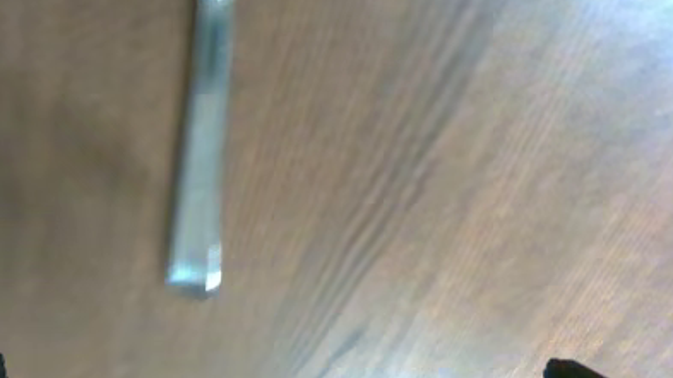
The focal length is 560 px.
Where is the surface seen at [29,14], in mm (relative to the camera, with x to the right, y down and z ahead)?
(-97, -56, 165)

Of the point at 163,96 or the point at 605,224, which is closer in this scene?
the point at 163,96

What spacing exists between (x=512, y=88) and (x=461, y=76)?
0.018m

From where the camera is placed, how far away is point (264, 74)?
0.593 feet

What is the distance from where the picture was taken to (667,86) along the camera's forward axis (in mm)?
195

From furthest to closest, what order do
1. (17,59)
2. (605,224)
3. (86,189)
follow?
1. (605,224)
2. (86,189)
3. (17,59)

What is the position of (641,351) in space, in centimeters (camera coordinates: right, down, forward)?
(12.6, 6.8, 24.9)

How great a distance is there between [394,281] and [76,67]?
141mm

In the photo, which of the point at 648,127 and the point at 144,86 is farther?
the point at 648,127

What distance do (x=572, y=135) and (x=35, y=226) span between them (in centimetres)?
19.7

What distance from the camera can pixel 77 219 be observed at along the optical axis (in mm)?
198

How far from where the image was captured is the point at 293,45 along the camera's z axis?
6.99 inches

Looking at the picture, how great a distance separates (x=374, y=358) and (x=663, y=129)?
138mm

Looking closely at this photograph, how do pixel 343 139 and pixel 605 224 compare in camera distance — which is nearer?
pixel 343 139

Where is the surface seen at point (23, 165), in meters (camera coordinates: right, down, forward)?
(-0.112, -0.009, 0.187)

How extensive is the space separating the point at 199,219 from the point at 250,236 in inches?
0.80

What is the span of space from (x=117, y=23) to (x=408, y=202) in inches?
4.63

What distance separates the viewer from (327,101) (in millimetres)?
187

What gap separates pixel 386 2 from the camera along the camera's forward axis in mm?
175

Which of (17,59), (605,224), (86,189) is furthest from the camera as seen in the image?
(605,224)

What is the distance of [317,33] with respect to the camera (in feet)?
0.579

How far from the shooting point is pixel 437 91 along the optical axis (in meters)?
0.189

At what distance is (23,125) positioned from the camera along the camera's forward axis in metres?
0.181
